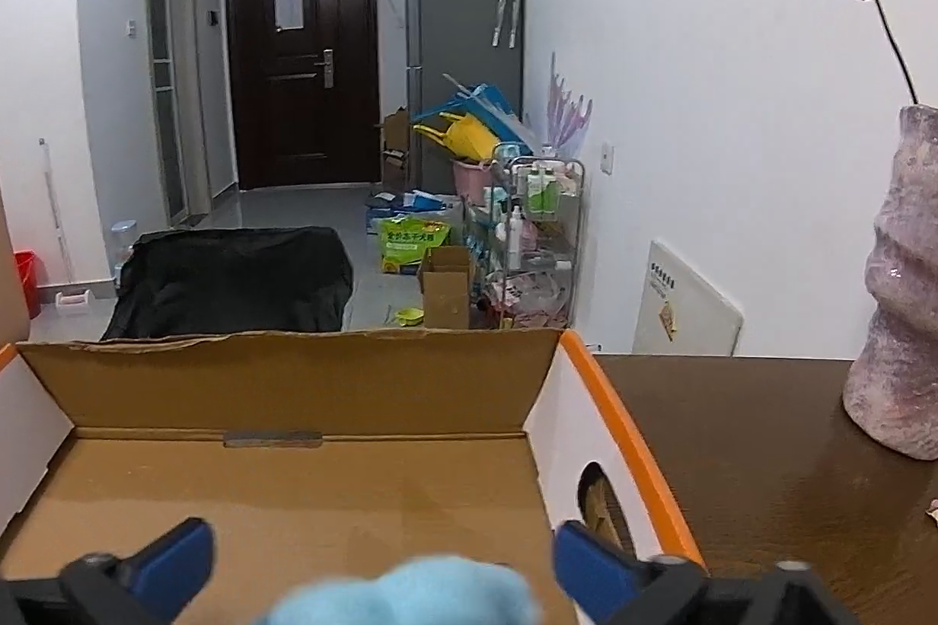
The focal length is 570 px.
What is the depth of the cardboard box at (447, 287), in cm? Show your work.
Real size ≈ 17.7 cm
Edges: (420, 287), (470, 287)
Size in the image = 470 - 420 = 50 px
Distance = focal length · real size / size in the image = 570 · 17.7 / 50 = 201.8 cm
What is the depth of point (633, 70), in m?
1.204
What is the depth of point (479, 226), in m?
2.176
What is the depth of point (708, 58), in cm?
83.9
